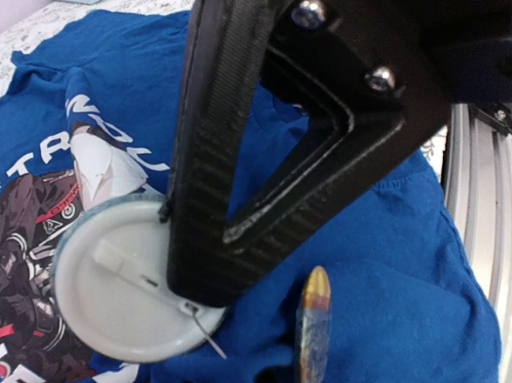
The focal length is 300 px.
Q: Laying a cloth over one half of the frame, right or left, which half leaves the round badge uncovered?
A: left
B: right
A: B
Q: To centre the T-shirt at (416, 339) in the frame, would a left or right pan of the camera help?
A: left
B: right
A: B
